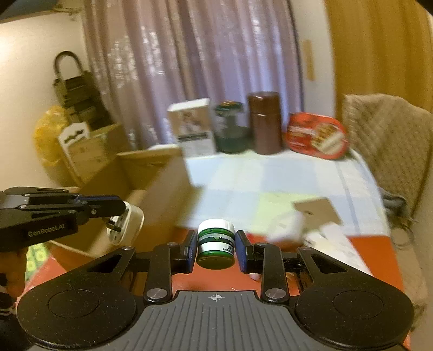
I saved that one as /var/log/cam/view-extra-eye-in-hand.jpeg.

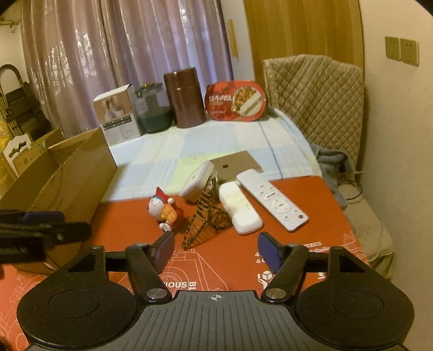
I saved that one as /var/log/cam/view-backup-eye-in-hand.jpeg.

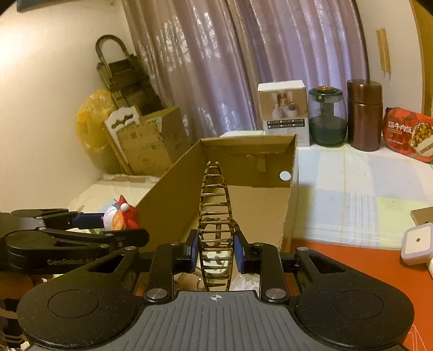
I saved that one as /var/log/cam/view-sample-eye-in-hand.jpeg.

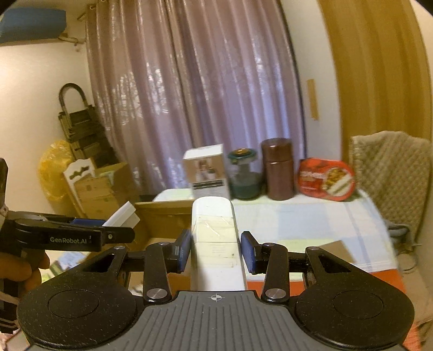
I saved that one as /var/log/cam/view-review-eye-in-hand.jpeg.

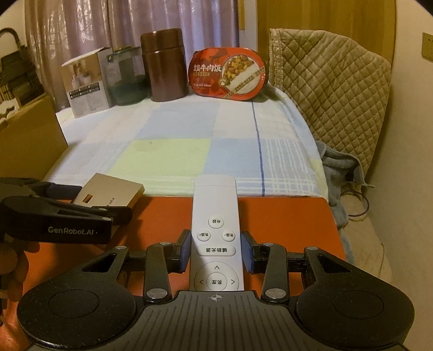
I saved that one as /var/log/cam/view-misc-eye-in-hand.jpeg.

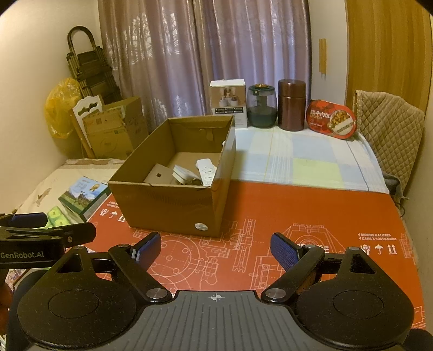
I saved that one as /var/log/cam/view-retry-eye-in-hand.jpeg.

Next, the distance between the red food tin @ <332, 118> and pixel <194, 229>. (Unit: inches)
25.2 inches
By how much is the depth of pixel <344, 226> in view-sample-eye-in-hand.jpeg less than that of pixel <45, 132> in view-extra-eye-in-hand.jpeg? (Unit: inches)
31.0 inches
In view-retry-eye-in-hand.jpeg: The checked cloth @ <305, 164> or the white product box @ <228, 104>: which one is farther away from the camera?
the white product box
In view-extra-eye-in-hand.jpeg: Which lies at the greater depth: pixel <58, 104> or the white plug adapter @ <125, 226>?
pixel <58, 104>
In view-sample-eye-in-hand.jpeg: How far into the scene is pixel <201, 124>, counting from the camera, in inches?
71.2 inches
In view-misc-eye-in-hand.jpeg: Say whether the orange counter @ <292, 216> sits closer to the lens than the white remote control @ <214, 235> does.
no
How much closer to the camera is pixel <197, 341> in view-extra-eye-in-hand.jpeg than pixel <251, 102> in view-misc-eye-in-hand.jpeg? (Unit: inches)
15.3 inches
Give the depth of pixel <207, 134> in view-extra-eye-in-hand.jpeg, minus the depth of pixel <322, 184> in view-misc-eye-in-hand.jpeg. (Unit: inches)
16.3 inches
